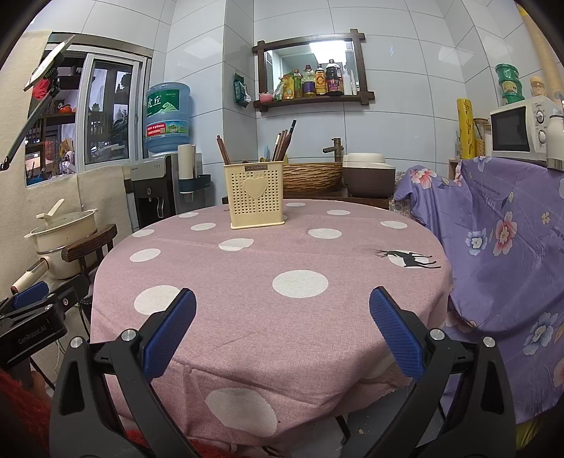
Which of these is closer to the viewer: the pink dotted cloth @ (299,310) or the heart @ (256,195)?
The pink dotted cloth.

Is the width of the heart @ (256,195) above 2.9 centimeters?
Yes.

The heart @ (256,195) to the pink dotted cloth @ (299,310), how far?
Around 33.5 centimeters.

